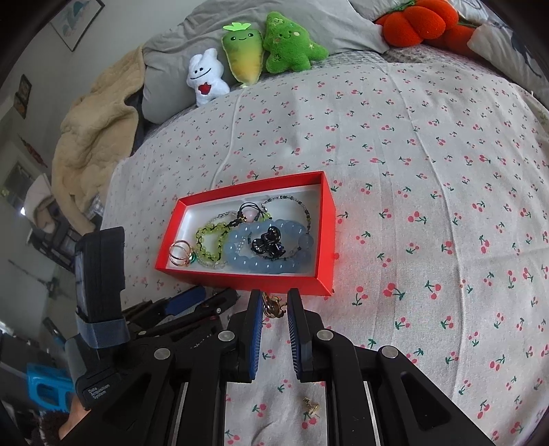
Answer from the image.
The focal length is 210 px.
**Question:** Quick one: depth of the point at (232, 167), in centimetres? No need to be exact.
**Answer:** 30 centimetres

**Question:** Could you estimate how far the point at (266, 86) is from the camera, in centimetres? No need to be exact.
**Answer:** 34 centimetres

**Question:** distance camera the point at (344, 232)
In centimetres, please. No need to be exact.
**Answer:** 19 centimetres

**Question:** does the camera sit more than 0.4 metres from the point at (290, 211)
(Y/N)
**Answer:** N

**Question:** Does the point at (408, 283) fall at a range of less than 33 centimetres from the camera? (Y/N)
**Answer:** Y

